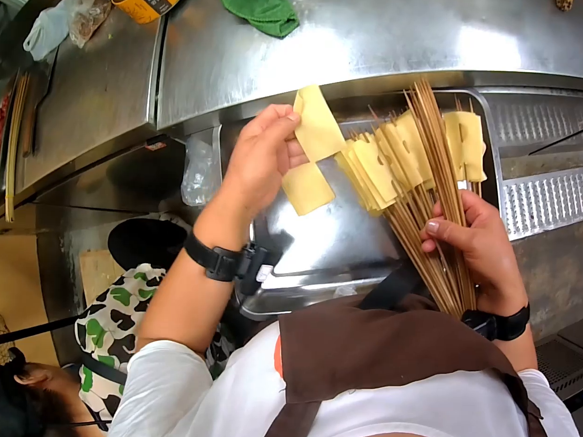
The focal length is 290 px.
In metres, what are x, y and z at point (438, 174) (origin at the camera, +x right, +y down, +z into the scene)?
(0.153, -0.047, 0.271)

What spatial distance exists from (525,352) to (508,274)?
131mm

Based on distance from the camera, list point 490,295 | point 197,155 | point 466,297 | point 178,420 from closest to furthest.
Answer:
point 178,420, point 490,295, point 466,297, point 197,155

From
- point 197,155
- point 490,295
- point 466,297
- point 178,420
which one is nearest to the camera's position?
point 178,420

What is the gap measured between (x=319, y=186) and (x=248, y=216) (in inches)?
5.31

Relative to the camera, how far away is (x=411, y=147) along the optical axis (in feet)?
1.081

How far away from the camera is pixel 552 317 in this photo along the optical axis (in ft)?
2.800

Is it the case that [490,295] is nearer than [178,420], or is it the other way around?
[178,420]

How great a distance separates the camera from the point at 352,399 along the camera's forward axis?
0.162 metres

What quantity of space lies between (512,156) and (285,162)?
3.739ft

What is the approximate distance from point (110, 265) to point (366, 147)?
0.977m

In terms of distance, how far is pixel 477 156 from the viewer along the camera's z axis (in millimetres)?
301

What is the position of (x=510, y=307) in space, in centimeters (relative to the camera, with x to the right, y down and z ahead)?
(23.6, 9.9, 23.5)

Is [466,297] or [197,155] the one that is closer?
[466,297]

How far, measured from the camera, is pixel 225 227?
28.0 centimetres

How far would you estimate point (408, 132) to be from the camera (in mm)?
331

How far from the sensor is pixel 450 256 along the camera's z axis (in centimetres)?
29.1

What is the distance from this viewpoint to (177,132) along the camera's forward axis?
0.433m

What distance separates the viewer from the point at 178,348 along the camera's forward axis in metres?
0.257

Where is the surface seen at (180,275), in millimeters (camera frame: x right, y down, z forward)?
(-119, 60, 286)

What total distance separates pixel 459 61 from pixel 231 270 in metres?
0.359

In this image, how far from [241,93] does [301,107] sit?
8.4 centimetres

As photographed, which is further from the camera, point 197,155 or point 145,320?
point 197,155
